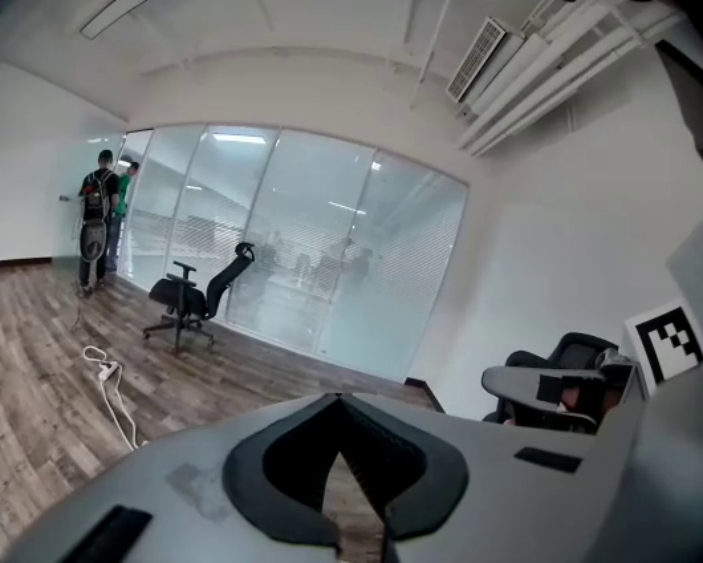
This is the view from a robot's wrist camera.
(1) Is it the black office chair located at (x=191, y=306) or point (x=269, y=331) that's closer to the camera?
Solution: the black office chair located at (x=191, y=306)
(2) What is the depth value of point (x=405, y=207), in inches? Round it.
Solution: approx. 77 inches
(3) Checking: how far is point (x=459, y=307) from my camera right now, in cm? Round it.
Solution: approx. 202 centimeters
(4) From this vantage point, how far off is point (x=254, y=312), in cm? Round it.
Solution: approx. 199 centimeters
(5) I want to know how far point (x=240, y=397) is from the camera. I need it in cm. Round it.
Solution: approx. 110 centimeters
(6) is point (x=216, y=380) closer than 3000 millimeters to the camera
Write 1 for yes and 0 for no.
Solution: 1
